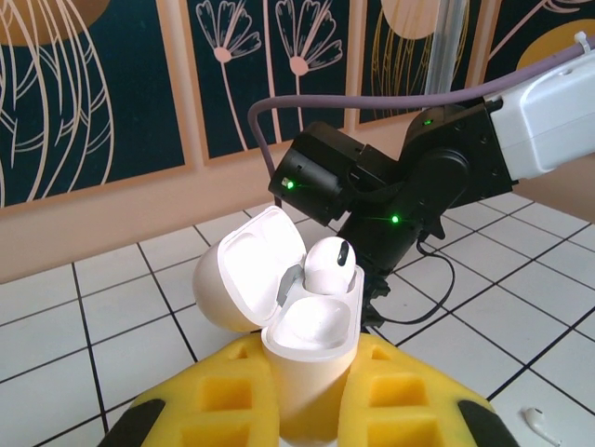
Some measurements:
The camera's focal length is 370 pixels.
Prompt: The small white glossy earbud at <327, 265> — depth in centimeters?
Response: The image puts the small white glossy earbud at <327, 265> at a depth of 10.3 centimeters.

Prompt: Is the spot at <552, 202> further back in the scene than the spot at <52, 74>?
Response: Yes.

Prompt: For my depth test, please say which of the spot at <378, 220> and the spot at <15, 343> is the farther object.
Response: Between the spot at <378, 220> and the spot at <15, 343>, the one lying at greater depth is the spot at <15, 343>.

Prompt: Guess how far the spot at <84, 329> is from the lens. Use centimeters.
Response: The spot at <84, 329> has a depth from the camera of 45.8 centimeters.

